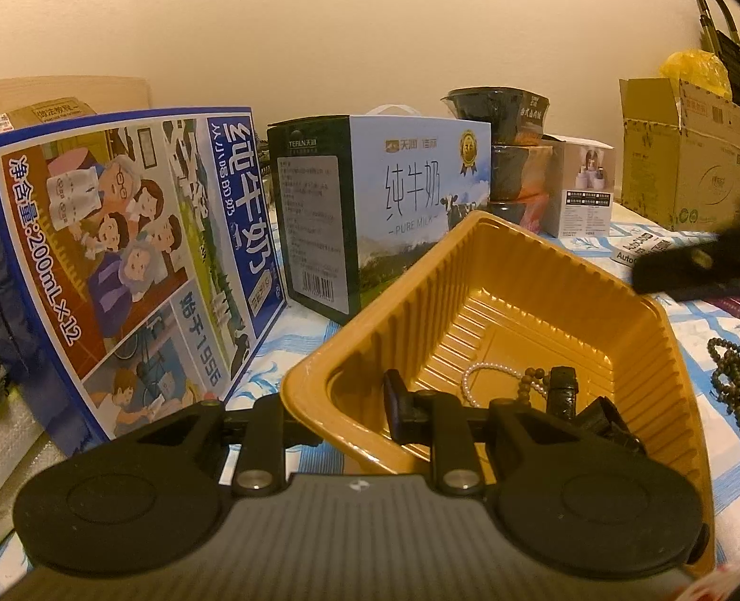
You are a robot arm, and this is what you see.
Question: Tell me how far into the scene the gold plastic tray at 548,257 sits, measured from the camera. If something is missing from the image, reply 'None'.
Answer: ~28.4 centimetres

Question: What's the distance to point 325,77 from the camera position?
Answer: ~98.6 centimetres

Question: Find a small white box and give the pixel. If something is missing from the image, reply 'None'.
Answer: 582,186

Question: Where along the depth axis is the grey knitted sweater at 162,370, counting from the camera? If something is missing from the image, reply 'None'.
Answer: None

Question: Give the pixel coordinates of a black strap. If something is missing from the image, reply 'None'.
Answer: 564,390

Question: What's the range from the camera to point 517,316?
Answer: ~29.9 centimetres

